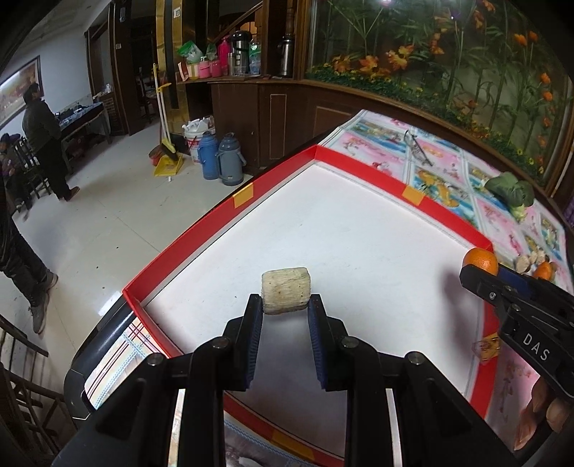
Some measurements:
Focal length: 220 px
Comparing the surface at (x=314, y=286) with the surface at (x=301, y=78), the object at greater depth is the surface at (x=301, y=78).
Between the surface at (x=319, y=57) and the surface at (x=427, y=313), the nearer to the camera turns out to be the surface at (x=427, y=313).
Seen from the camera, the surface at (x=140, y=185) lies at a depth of 147.2 cm.
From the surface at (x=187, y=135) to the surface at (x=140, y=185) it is 55.6 cm.
